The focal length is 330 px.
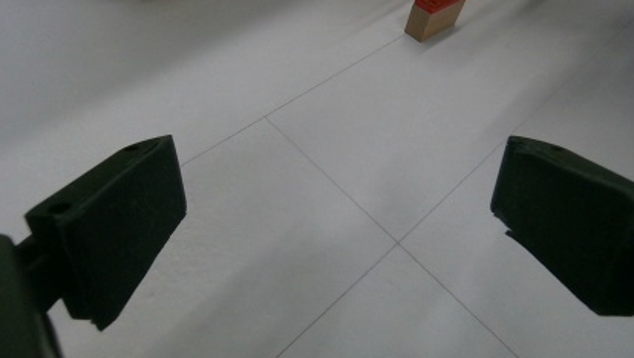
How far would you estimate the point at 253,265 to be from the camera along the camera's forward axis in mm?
132

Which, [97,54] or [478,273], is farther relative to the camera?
[97,54]

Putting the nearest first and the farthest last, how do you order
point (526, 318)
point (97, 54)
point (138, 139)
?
point (526, 318), point (138, 139), point (97, 54)

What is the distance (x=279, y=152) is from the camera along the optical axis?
0.534 ft

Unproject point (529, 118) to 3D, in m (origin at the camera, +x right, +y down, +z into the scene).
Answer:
(0.117, -0.033, 0.183)

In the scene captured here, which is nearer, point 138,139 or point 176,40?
point 138,139

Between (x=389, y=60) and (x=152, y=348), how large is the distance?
0.621ft

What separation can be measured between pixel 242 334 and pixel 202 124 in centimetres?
10.4

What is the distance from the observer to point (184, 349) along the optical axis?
11.5cm

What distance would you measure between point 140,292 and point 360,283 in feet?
0.277

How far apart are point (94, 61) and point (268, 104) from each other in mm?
109

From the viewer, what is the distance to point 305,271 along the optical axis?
5.19 inches

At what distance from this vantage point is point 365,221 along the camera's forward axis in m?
0.145

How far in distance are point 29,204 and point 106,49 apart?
106 mm

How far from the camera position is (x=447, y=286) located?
0.131m

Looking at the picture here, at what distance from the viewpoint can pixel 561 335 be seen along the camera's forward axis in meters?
0.123

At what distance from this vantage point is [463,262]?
0.448ft

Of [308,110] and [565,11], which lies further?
[565,11]

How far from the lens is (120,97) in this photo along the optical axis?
0.178 meters

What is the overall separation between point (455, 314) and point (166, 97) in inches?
6.85

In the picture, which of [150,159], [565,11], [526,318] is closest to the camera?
[150,159]

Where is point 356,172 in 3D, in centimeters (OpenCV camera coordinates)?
(1.9, -0.3, 15.9)

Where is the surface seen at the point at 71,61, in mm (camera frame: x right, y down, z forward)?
(-143, -68, 192)
